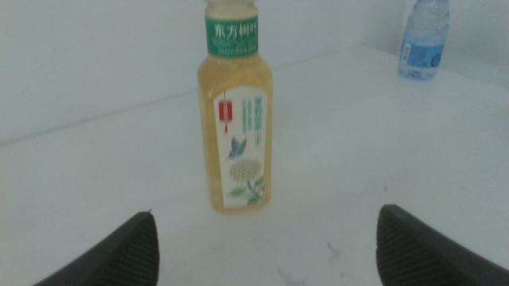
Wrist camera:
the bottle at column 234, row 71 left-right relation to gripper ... left
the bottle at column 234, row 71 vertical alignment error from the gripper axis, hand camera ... 2.6 cm up
